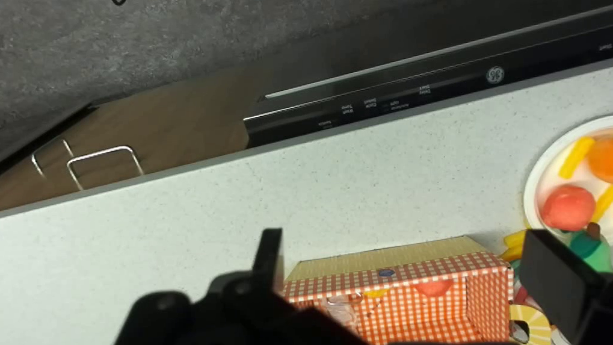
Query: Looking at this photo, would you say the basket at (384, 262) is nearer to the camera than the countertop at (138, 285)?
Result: Yes
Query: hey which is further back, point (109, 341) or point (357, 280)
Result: point (109, 341)
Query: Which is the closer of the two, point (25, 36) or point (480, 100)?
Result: point (480, 100)
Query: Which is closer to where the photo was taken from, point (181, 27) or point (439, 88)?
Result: point (439, 88)
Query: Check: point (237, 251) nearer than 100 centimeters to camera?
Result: Yes
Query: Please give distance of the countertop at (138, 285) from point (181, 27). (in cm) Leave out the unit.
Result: 94.3
